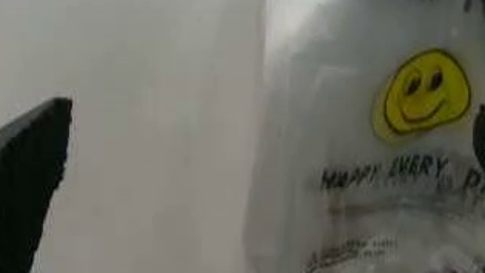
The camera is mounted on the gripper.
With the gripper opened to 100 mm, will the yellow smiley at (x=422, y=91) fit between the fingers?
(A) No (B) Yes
B
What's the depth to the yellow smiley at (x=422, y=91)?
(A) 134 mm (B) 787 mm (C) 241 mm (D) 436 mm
D
